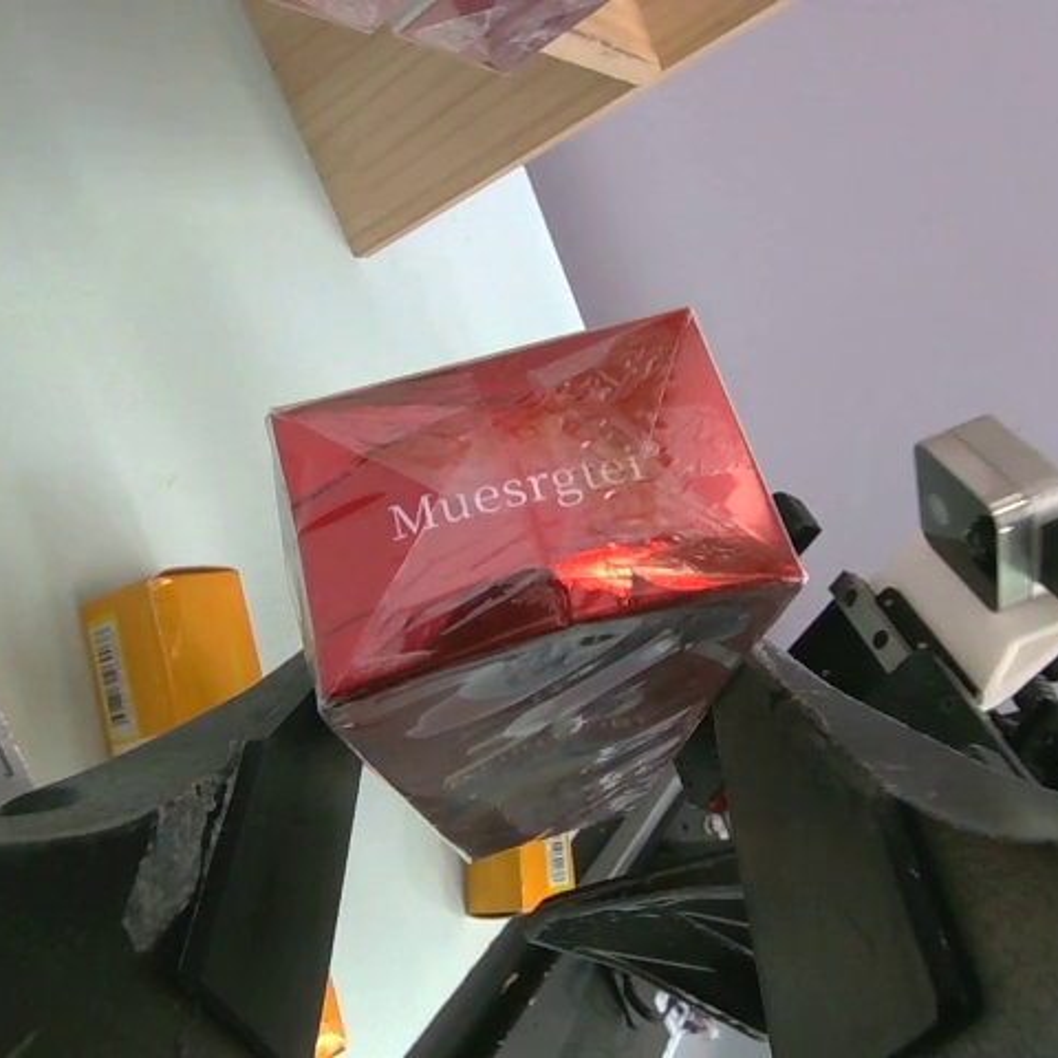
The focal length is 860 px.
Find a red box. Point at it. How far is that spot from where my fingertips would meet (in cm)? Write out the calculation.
Where the fingertips would meet: pixel (541, 638), depth: about 14.9 cm
Red box: pixel (541, 549), depth: about 9.5 cm
Forward = object depth - fingertip depth = 9.5 - 14.9 = -5.4 cm
Right of the fingertips: about 0.1 cm
Down from the fingertips: about -1.6 cm
Total distance = sqrt(forward^2 + right^2 + down^2) = sqrt((-5.4)^2 + 0.1^2 + (-1.6)^2) = 5.6 cm
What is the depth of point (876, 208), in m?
0.728
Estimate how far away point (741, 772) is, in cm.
12.8
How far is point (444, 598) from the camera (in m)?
0.093
